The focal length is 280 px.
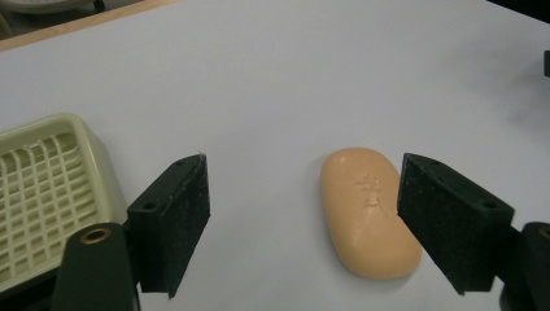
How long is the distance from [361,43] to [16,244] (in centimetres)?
34.7

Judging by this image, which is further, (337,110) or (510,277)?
(337,110)

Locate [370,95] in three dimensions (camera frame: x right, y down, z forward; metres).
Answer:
(0.091, -0.058, 0.269)

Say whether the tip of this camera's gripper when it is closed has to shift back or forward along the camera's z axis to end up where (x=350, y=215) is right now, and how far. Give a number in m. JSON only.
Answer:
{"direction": "forward", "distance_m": 0.058}

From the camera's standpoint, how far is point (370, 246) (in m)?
0.161

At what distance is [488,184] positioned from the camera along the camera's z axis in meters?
0.211

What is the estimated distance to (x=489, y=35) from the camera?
0.333 metres

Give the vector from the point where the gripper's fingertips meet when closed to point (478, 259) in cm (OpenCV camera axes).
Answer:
(3.9, 1.8, -4.6)

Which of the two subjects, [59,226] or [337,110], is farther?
[337,110]

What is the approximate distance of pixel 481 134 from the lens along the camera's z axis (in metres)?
0.241

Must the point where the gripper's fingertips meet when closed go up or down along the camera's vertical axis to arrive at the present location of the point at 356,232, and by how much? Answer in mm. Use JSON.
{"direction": "down", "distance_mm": 38}

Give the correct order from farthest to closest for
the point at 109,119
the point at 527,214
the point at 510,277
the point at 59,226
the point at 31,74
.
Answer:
the point at 31,74 → the point at 109,119 → the point at 527,214 → the point at 59,226 → the point at 510,277

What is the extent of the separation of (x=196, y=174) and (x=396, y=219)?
13.0 cm

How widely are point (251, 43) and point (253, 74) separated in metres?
0.056

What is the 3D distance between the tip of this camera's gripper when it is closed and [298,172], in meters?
0.104

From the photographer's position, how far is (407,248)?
0.161 m

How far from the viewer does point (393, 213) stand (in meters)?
0.169

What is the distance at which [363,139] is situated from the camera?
23.6 cm

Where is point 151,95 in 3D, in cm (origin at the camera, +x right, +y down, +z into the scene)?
(-11.8, -5.8, 26.8)

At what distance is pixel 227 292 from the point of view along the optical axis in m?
0.166

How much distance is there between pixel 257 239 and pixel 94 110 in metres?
0.194

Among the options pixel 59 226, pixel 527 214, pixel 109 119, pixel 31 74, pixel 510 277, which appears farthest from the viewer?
pixel 31 74

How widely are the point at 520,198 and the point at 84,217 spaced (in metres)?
0.302

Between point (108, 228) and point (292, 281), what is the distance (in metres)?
0.129

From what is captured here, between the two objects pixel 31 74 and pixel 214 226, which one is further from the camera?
pixel 31 74

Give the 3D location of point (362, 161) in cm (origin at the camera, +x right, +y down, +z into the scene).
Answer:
(6.0, 0.4, 19.3)

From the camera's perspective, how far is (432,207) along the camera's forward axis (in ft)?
0.269
